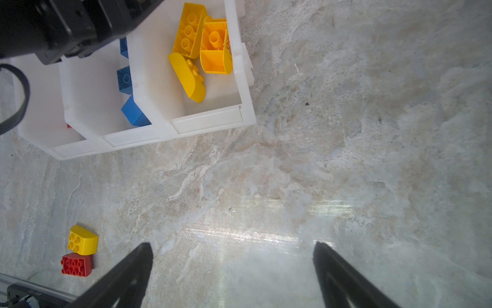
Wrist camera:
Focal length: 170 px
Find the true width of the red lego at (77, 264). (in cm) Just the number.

3.7

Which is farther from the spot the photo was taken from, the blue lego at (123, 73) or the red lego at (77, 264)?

red lego

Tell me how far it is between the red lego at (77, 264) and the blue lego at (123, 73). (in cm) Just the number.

33.6

